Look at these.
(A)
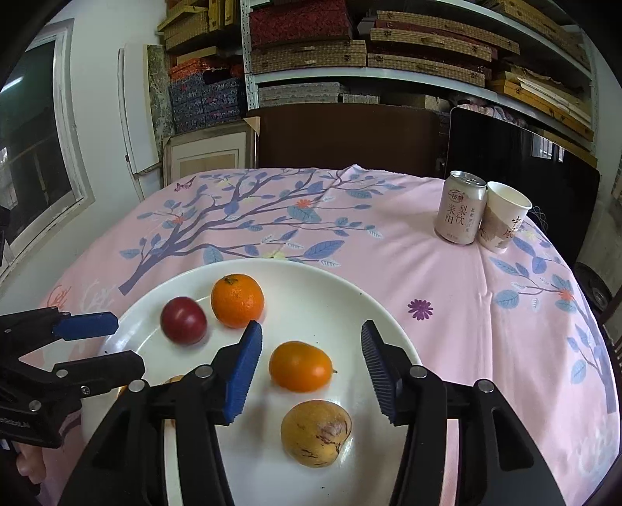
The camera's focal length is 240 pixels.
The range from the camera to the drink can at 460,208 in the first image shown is 0.26 m.
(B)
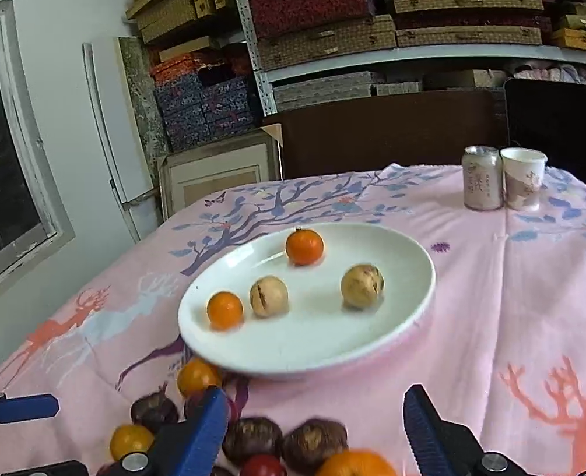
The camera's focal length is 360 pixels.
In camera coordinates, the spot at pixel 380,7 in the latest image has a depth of 1.12 m.
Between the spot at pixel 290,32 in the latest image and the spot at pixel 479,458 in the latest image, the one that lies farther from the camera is the spot at pixel 290,32 in the latest image.
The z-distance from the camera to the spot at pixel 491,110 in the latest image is 1.07 m.
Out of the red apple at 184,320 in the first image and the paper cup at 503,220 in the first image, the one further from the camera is the paper cup.
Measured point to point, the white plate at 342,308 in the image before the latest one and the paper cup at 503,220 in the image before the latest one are 0.25 m apart.
